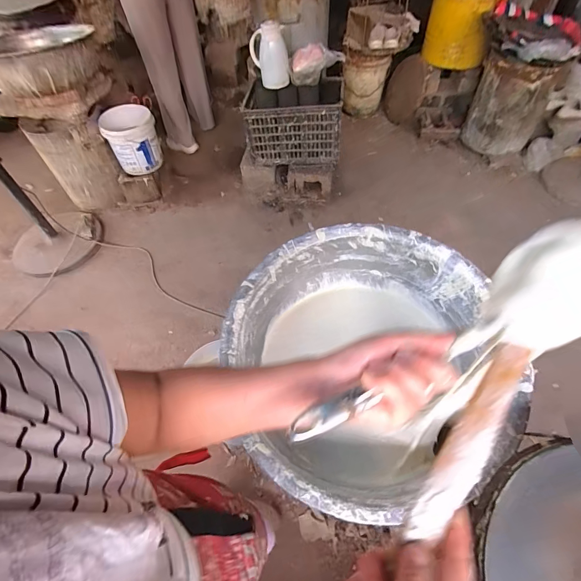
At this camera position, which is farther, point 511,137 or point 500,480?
point 511,137

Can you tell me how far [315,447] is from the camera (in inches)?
25.97

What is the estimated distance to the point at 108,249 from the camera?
182.1cm

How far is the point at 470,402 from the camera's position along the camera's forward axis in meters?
0.29

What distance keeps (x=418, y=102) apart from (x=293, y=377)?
2.21 m

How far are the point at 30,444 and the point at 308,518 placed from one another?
1142 millimetres

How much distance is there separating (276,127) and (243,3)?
967mm

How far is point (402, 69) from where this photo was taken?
82.81 inches

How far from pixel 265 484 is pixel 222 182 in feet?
5.32

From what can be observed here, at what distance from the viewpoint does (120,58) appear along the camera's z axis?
7.333ft

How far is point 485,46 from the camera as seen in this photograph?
1.77 m

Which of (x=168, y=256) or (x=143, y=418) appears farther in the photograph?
(x=168, y=256)

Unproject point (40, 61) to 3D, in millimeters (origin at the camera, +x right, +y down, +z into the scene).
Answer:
(-1029, -943, 1419)

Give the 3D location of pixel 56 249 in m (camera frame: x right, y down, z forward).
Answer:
(-1.231, -0.214, 1.813)

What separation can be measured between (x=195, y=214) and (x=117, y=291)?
0.63 m

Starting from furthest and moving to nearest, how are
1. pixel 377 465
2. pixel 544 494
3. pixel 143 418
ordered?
pixel 377 465 > pixel 544 494 > pixel 143 418

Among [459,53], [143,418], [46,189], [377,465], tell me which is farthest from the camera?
[46,189]

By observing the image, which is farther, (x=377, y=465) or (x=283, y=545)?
(x=283, y=545)

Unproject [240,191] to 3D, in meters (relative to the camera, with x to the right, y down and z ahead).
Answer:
(-0.292, -0.582, 2.030)

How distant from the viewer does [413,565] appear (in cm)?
24.2

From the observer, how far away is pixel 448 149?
7.035 ft

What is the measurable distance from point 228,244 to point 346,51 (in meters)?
1.40

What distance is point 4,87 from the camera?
150.3 cm
